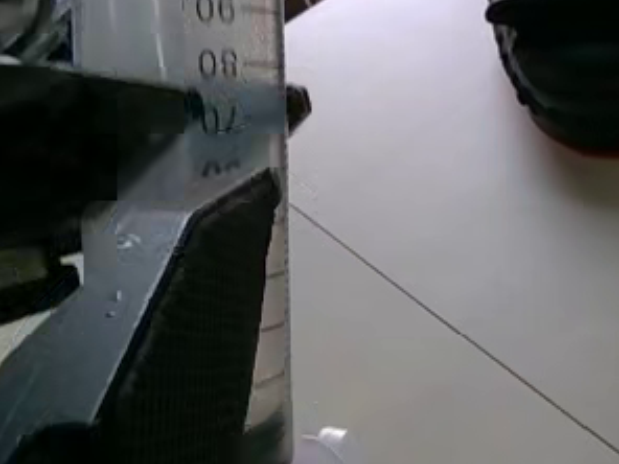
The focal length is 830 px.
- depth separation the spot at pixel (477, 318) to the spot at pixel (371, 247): 7.7 cm
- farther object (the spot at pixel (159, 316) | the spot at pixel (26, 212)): the spot at pixel (26, 212)
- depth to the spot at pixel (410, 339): 41.4 cm
